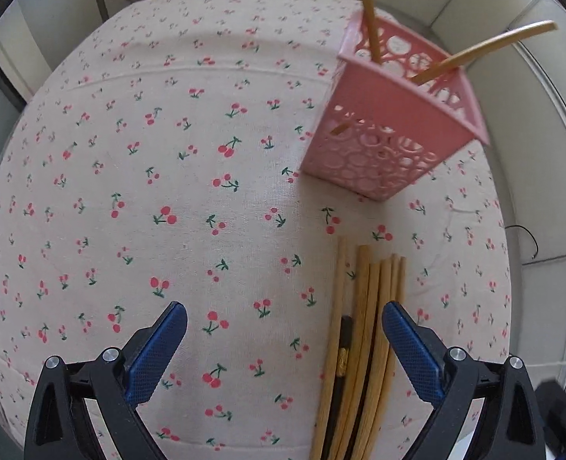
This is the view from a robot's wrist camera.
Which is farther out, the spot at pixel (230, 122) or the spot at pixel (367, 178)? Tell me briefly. The spot at pixel (230, 122), it's more distant.
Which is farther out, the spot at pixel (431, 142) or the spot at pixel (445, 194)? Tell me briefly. The spot at pixel (445, 194), it's more distant.
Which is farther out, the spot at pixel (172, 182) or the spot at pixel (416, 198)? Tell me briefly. The spot at pixel (416, 198), it's more distant.
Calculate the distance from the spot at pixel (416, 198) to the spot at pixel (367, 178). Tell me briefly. They're about 2.7 in apart.
